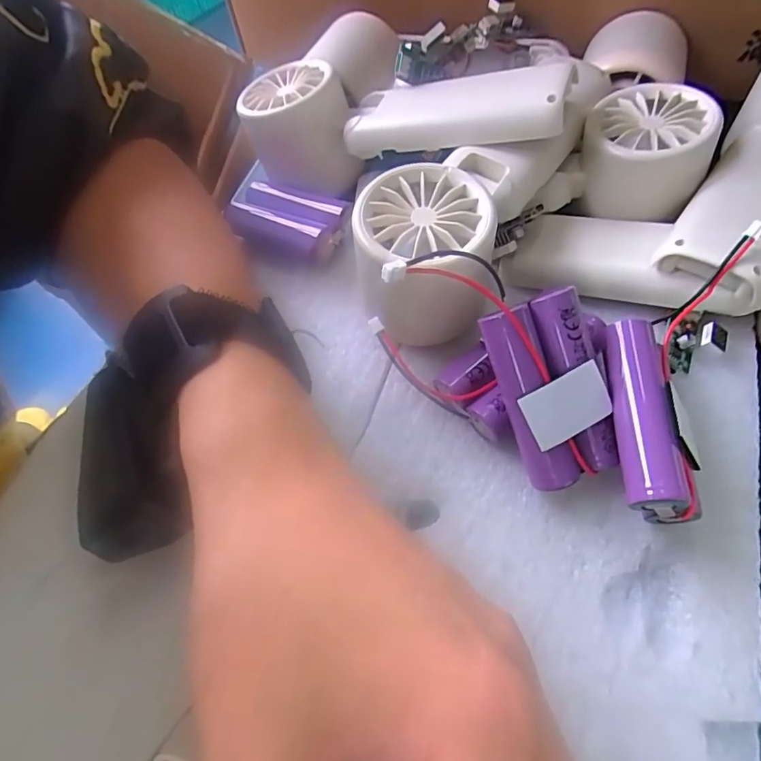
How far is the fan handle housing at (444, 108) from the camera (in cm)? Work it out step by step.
Endpoints: (343, 132), (566, 98)
Actual size ~ 10.4 cm
Size in pixels = sqrt((566 - 343)**2 + (132 - 98)**2) = 226 px
Focal length ~ 510 px
Depth = focal length * actual size / size in pixels = 510 * 10.4 / 226 = 23.5 cm
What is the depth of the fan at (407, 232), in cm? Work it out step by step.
Endpoints: (424, 163), (424, 347)
Actual size ~ 7.7 cm
Size in pixels = 347 - 163 = 184 px
Depth = focal length * actual size / size in pixels = 510 * 7.7 / 184 = 21.3 cm
